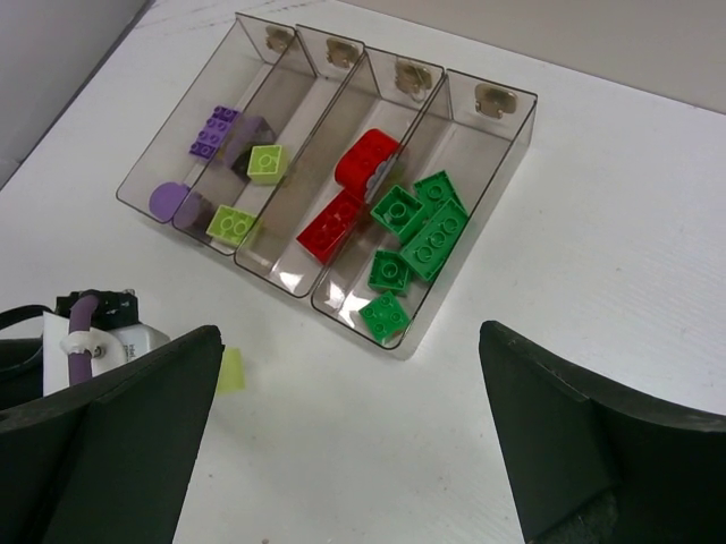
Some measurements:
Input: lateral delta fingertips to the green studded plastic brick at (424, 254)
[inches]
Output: right: 2.1 inches
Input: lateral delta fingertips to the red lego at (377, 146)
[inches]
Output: right: 0.7 inches
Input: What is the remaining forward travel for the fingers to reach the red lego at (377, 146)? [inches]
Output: 10.0 inches
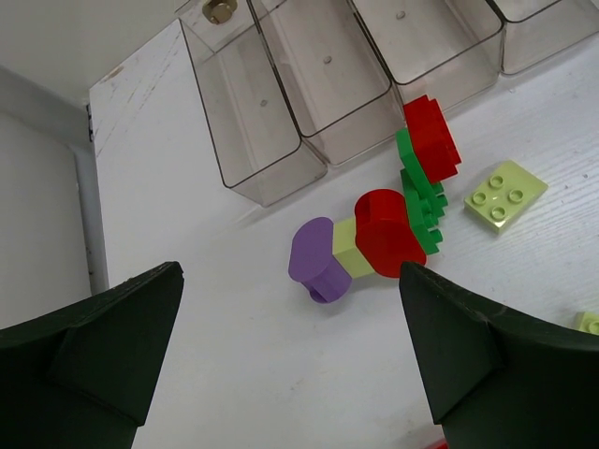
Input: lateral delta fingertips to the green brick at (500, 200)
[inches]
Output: right: 5.7 inches
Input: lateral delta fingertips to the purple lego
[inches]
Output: right: 0.6 inches
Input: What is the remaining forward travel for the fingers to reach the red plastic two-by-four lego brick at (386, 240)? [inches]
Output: 2.7 inches
